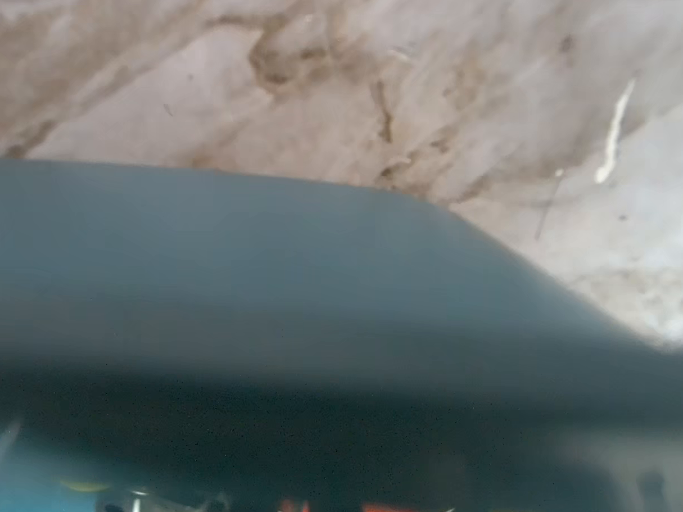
Operator: Point column 353, row 160 — depth?
Robot: 75 millimeters
Operator: Please report the distance between the lens and point column 458, row 100.
Robot: 73 millimeters
Operator: How far does point column 469, row 51 lie from the point of view of this shot?
Robot: 70 millimeters
Operator: How far off is point column 60, row 125 from whoever took this picture?
Robot: 65 millimeters
Operator: 43 millimeters — is point column 474, row 118 closer than that to the camera? Yes or no?
Robot: no
